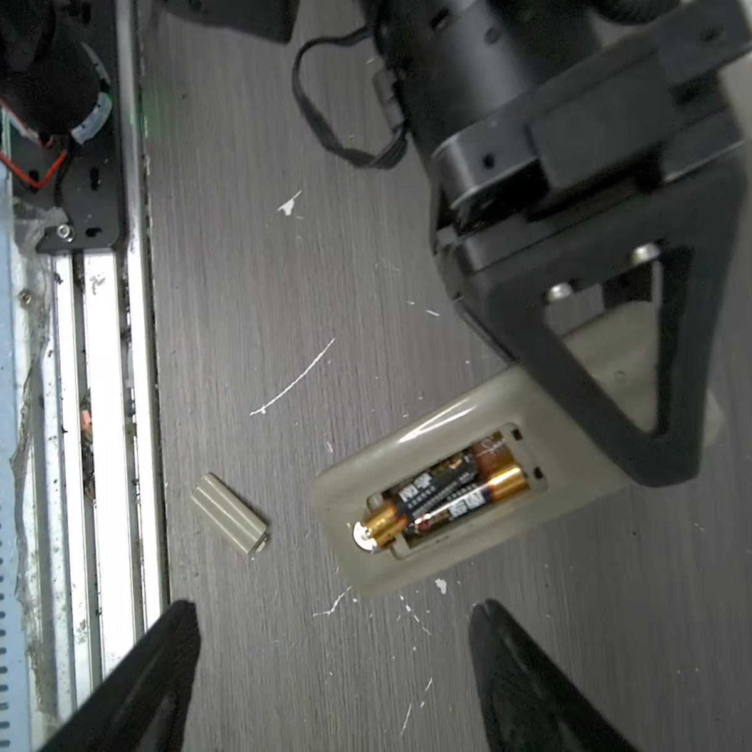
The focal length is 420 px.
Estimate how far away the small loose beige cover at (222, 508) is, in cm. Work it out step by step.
True size ≈ 6.1 cm
Edges: (198, 484), (262, 547)
Size in the image = √((262 - 198)² + (547 - 484)²) = 90 px
Distance from the camera = focal length · true size / size in the image = 420 · 6.1 / 90 = 28.5 cm
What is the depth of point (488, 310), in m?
0.114
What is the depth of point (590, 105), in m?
0.088
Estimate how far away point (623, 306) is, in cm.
13.0
